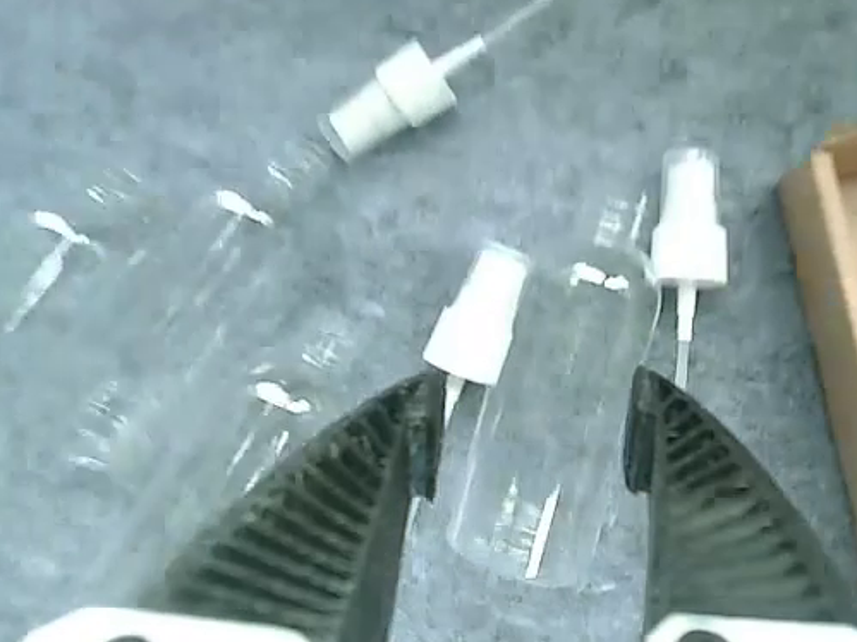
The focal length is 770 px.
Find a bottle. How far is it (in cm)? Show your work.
Position in the image: (531, 512)
Edge pixels: (513, 579), (612, 202)
Span in pixels = sqrt((612 - 513)^2 + (579 - 202)^2) = 390 px
True span: about 12.1 cm
Depth = focal length * true span / span in pixels = 770 * 12.1 / 390 = 23.9 cm
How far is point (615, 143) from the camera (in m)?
0.254
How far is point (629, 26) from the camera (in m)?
0.261
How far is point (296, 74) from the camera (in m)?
0.267
